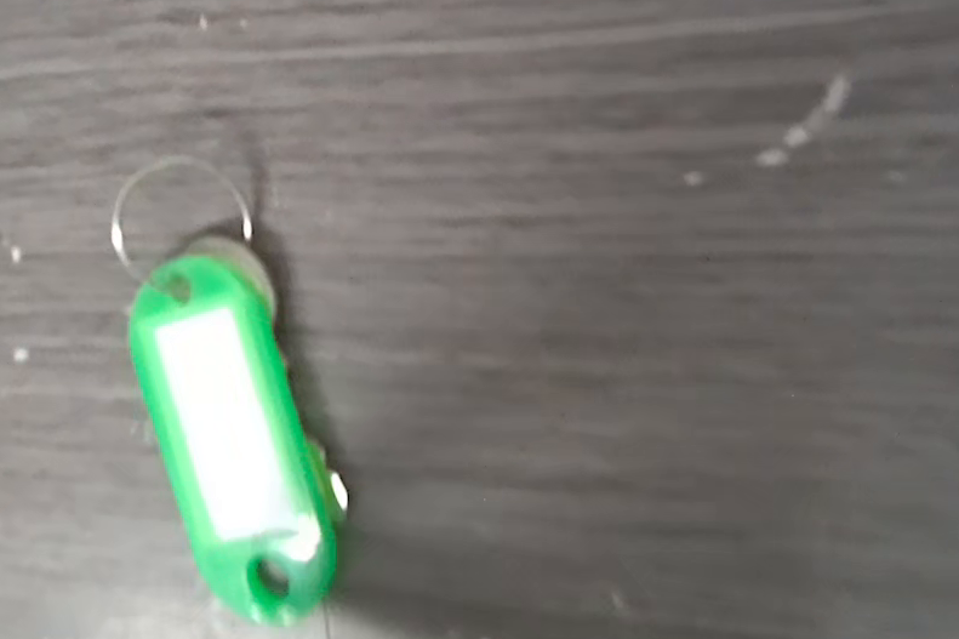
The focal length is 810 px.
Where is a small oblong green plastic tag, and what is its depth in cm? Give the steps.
Pixel: (229, 431)
Opposite edges: (174, 257), (303, 617)
Span in pixels = √((303 - 174)² + (617 - 257)²) = 382 px
Actual span ≈ 4.9 cm
Distance = focal length · actual span / span in pixels = 810 · 4.9 / 382 = 10.4 cm
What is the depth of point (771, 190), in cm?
9.2
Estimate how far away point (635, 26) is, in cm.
9.4
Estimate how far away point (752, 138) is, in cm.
9.2
